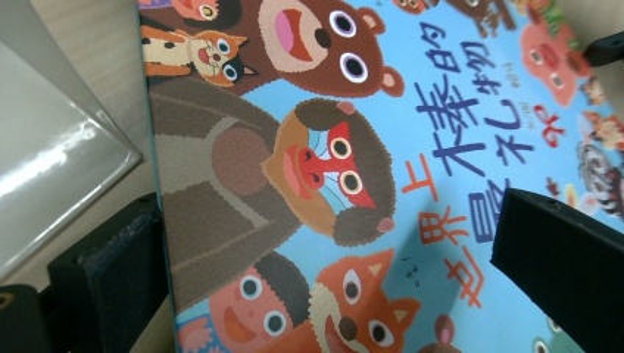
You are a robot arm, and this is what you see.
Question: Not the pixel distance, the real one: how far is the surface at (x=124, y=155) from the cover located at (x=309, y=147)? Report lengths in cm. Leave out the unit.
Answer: 7.5

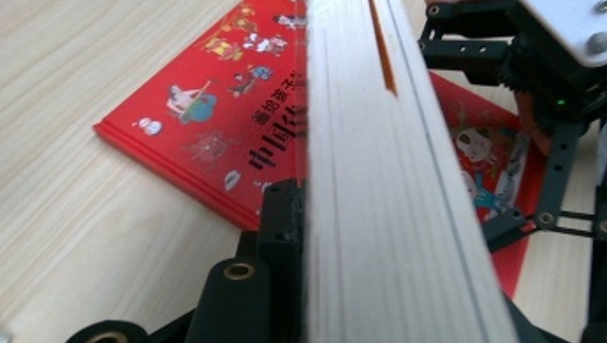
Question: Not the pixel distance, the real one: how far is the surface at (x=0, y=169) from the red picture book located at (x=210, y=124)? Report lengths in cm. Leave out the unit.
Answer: 11.8

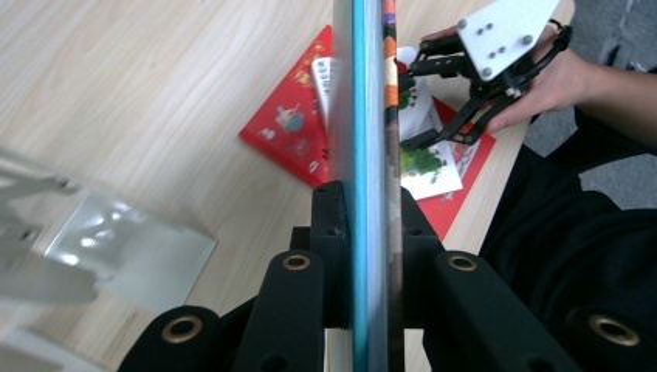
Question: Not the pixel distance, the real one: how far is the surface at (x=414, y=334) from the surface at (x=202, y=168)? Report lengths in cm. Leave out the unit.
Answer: 28.2

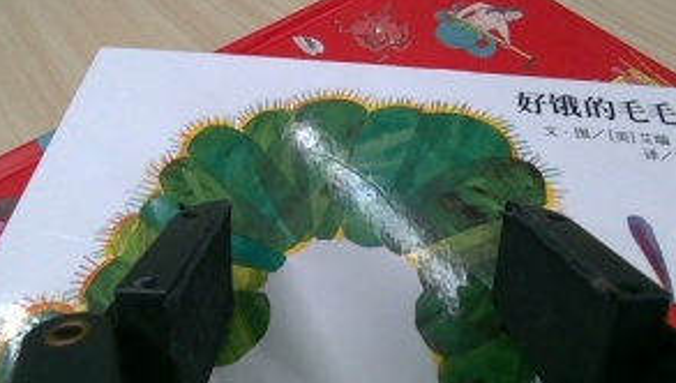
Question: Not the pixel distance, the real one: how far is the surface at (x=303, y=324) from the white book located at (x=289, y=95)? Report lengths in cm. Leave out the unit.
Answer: 6.5

